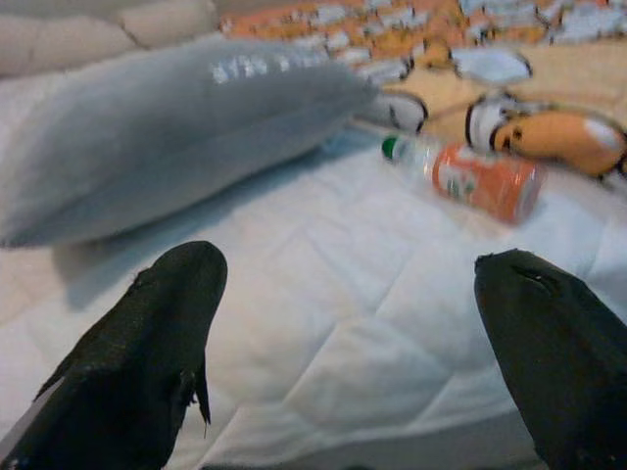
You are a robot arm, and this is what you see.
From this vantage point, how far off is the spot at pixel [507, 178]? In m, please.
~0.369m

How far apart are the spot at pixel [528, 316] and the spot at pixel [71, 280] in real space, point to point? In m, please.
~0.460m

Where along the depth axis is the spot at pixel [548, 127], counting from the camera? In m, please.
~0.413m

How far does the spot at pixel [395, 68] lie from the point of view of this shot? In m, please.
~0.554m

From where the camera stands, is the spot at pixel [71, 280] or the spot at pixel [18, 396] closer?
the spot at pixel [18, 396]

What is the direct line distance between the spot at pixel [548, 127] and the spot at pixel [395, 68]? In m, please.
~0.226m

